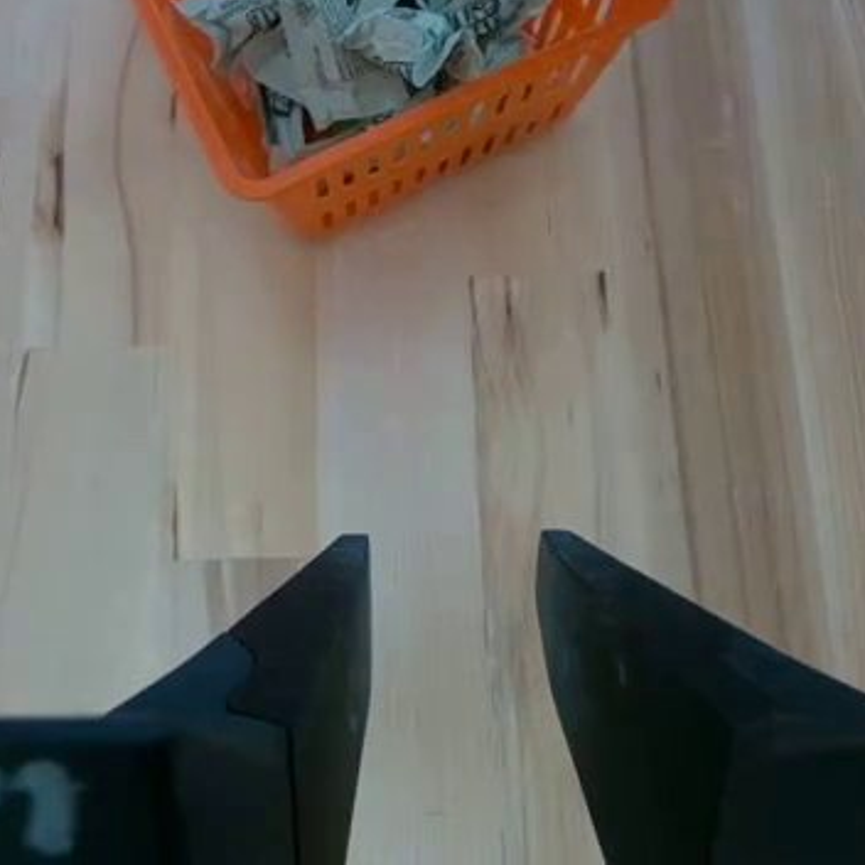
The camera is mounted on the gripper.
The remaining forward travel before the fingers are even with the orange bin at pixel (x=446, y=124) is 0.107 metres.
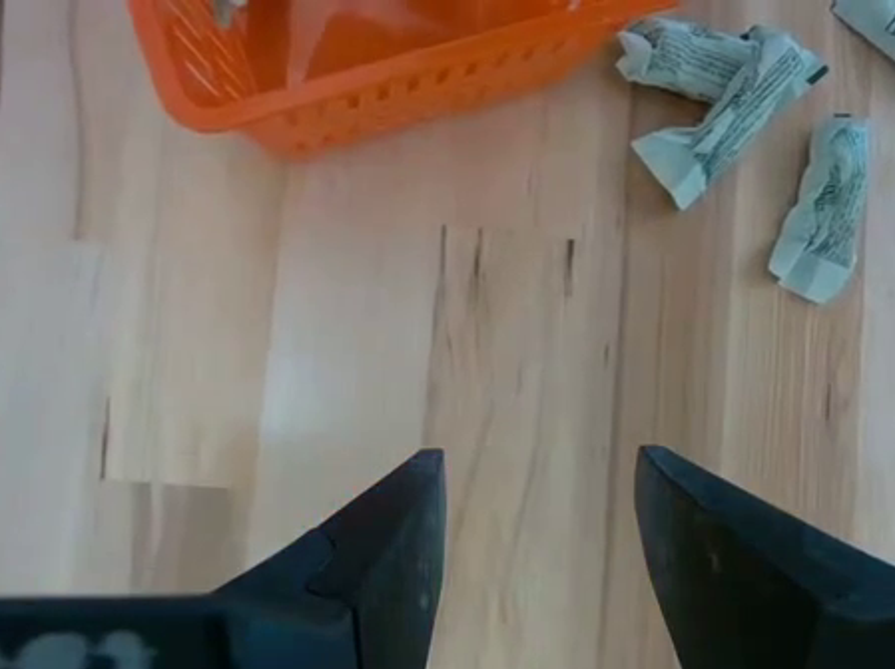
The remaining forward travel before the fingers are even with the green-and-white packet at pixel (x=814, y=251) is 0.094 metres.
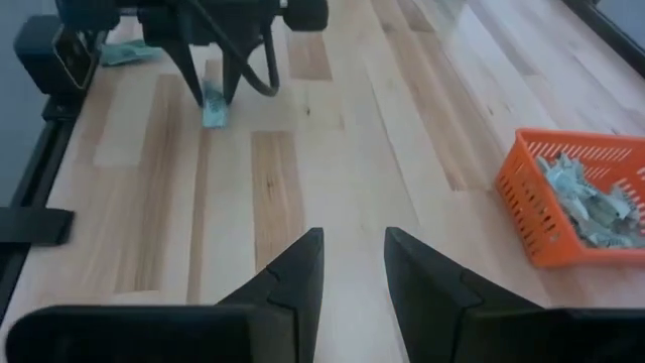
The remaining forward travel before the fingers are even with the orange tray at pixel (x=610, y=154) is 0.198 metres.
